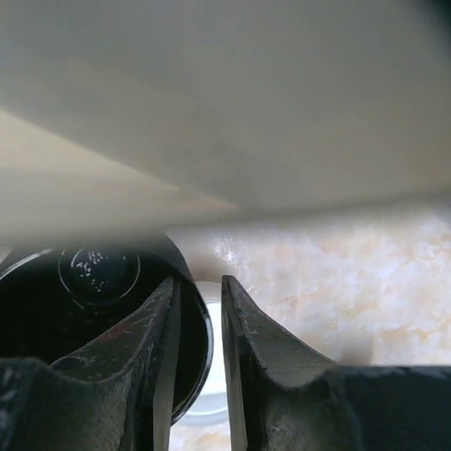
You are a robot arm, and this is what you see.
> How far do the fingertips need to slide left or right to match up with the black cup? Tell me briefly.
Approximately 6.5 centimetres to the left.
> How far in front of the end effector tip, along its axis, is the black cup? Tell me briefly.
Roughly 1.7 centimetres.
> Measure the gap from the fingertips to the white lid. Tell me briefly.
Estimated at 18.1 centimetres.
